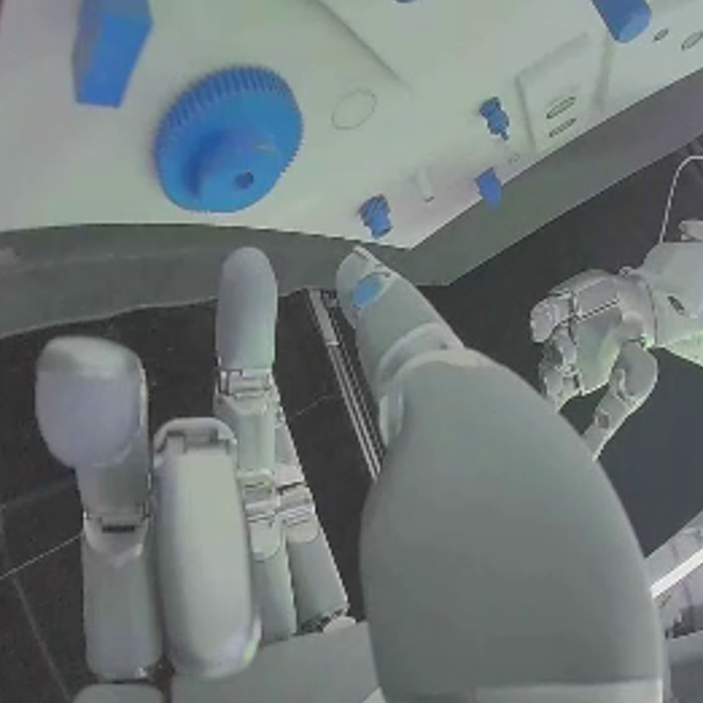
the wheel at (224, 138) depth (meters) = 0.119
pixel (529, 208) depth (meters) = 0.494
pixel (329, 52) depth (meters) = 0.127
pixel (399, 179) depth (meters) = 0.257
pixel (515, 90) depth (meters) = 0.203
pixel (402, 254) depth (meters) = 0.441
